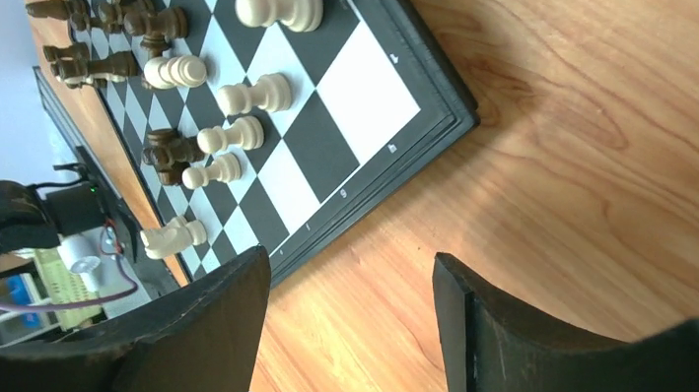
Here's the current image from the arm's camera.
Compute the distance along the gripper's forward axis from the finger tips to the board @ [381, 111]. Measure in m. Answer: Around 0.035 m
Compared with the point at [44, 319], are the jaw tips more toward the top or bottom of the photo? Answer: Top
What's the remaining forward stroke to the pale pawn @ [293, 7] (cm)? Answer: Around 5.8 cm
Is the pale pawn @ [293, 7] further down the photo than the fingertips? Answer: No
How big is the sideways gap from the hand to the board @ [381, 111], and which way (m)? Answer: 0.011 m to the right
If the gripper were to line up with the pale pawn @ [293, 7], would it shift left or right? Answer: Left
